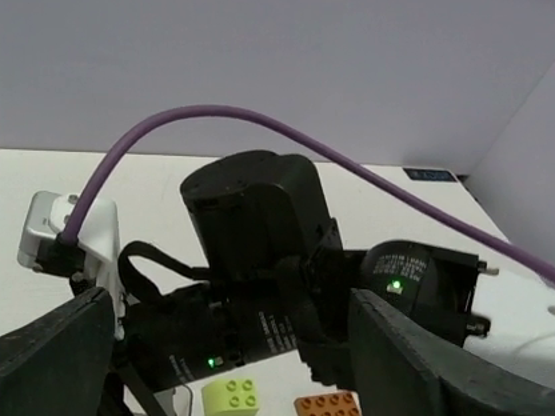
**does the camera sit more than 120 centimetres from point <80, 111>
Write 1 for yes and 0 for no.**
0

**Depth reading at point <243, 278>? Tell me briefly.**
Approximately 28.0 centimetres.

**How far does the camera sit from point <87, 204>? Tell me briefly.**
25.9 centimetres.

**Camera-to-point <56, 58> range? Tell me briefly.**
Approximately 59.0 centimetres.

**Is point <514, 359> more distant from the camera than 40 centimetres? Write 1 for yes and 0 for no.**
0

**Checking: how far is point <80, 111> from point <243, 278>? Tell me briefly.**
Around 45.8 centimetres, point to point.

